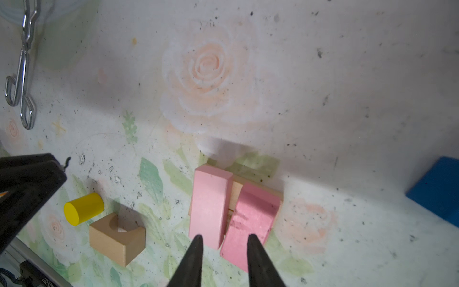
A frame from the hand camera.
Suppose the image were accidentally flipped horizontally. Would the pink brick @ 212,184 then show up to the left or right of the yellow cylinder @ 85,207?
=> Left.
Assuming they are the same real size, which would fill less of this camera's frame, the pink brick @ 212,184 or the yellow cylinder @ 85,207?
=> The yellow cylinder.
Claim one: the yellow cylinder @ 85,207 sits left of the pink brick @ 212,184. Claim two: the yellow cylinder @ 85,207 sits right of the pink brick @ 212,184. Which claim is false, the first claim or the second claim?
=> The second claim.
